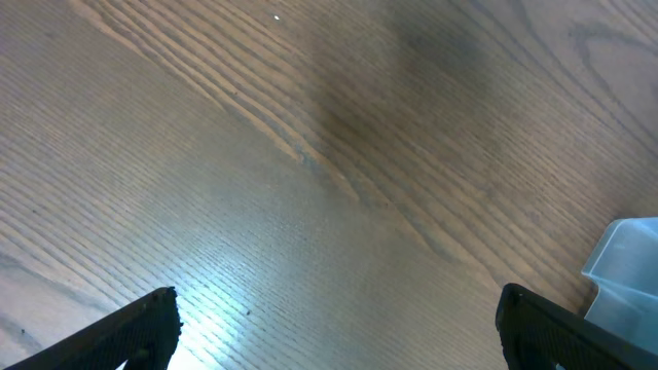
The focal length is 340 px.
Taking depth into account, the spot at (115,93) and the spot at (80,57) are 4cm apart.
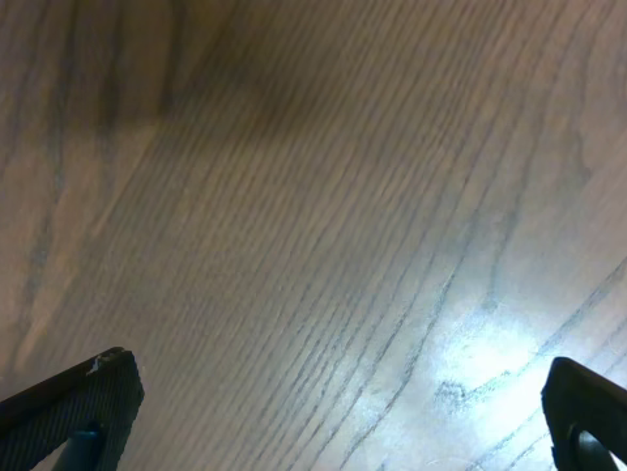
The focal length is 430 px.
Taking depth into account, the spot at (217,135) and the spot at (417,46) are 10cm apart.
